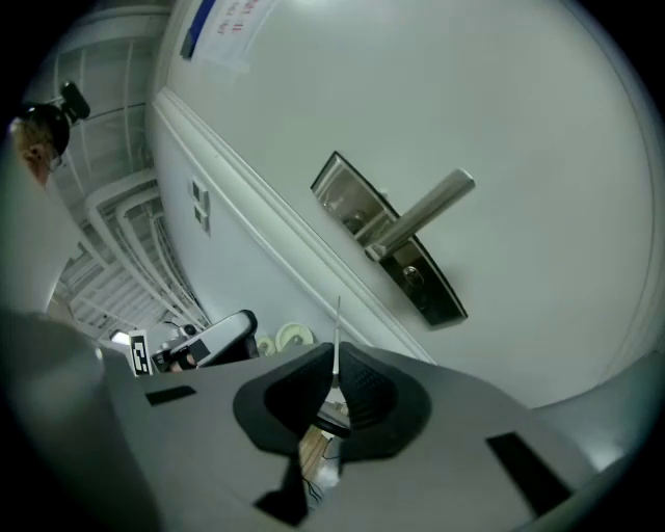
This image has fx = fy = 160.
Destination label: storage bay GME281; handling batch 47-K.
Which one is more in the foreground, the lock plate @ (x=424, y=282) or the handle @ (x=422, y=216)?

handle

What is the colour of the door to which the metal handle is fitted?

The door is white.

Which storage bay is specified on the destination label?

The destination label specifies storage bay GME281.

Depth of pixel (x=243, y=153) from the viewer? (Unit: meters) Round it. Just the number.

0.25

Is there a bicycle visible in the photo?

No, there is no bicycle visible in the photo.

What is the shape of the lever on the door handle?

A straight cylindrical bar

dist the lock plate @ (x=424, y=282) to the handle @ (x=422, y=216)? (Unit: meters) Round it. Just the number.

0.13

Looking at this photo, is pixel (x=213, y=246) or pixel (x=322, y=153) farther from where the picture was taken?

pixel (x=213, y=246)

